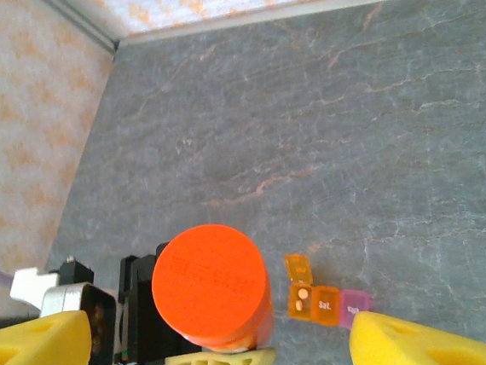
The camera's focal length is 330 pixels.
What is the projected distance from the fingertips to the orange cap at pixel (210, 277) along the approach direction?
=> around 45 mm
